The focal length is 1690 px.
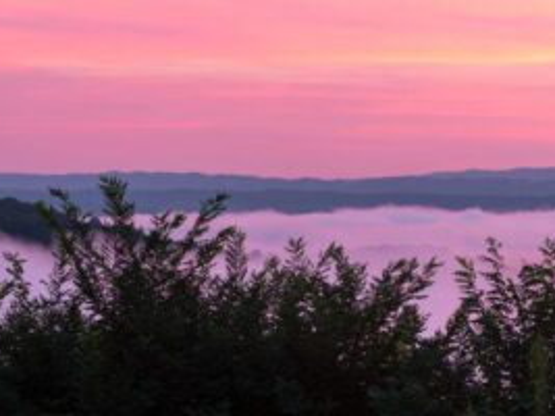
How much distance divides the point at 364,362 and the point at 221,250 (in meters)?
1.11

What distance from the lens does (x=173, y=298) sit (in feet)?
29.1

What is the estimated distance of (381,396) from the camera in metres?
7.42

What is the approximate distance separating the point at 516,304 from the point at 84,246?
7.72 ft

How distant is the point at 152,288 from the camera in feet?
29.1

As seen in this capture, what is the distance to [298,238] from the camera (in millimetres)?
9135

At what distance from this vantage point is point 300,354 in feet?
27.5

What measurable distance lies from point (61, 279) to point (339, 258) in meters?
1.51

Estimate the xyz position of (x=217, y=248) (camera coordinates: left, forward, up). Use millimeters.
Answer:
(322, 9020, -217)

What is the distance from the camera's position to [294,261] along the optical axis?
910cm

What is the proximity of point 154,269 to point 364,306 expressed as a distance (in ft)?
3.85

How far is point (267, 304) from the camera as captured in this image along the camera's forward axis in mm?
8805

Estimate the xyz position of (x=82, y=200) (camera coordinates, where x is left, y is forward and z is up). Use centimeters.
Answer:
(108, 931, 4)

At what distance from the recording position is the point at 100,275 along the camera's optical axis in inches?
355

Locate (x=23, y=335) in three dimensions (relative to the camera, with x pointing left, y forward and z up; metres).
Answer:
(1.32, 8.79, -0.67)

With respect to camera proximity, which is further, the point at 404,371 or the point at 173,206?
the point at 173,206

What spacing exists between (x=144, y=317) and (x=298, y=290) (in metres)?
0.80

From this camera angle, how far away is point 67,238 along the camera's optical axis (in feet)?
29.4

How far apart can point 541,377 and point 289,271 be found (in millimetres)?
2010
